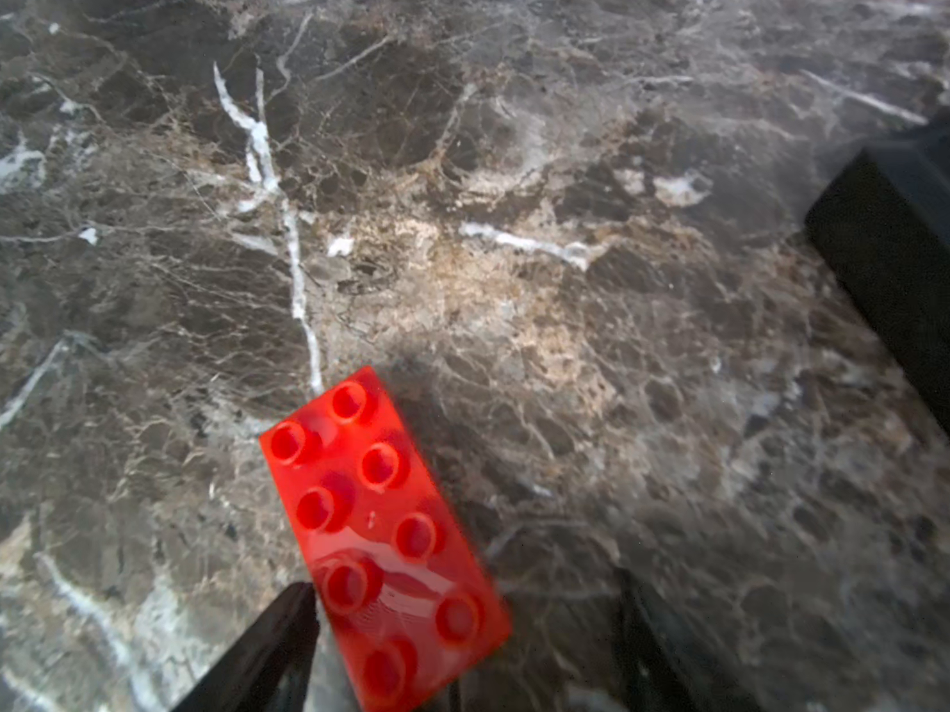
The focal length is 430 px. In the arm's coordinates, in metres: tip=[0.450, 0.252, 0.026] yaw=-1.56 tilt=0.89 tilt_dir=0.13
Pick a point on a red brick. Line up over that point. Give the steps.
Red brick: pixel (385, 542)
Spot straight below the gripper: (464, 598)
Error right in the picture: about -0.015 m
Error up in the picture: about 0.010 m
Picture right, in the arm's axes = (cos(yaw), sin(yaw)) = (cos(-1.56), sin(-1.56)) = (0.011, -1.000)
Picture up, in the arm's axes = (-sin(yaw), cos(yaw)) = (1.000, 0.011)
Move = error right * picture right + error up * picture up = -0.015 * (0.011, -1.000) + 0.010 * (1.000, 0.011) = (0.010, 0.015) m
Target = tip + move = (0.450, 0.252) + (0.010, 0.015) = (0.460, 0.267) m
Distance to move = sqrt(0.010^2 + 0.015^2) = 0.018 m
Lined up before the move (within 0.02 m)? 0.018 < 0.02, so yes
